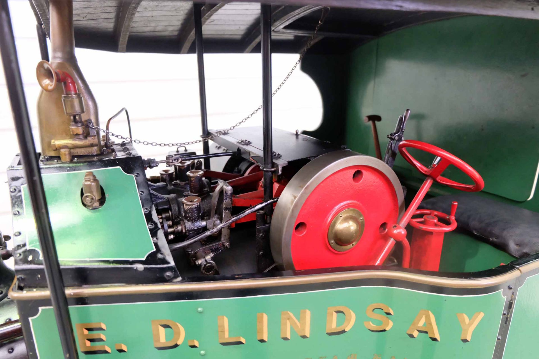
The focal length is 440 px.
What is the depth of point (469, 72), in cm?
276.3
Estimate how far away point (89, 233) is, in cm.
158.9
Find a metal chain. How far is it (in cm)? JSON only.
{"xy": [237, 124], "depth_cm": 240.5}
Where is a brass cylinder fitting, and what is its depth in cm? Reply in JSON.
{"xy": [74, 142], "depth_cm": 168.2}
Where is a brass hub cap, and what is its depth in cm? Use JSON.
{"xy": [346, 230], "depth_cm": 201.3}
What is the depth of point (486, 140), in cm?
267.3
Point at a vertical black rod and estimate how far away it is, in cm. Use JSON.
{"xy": [267, 103], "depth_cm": 184.0}
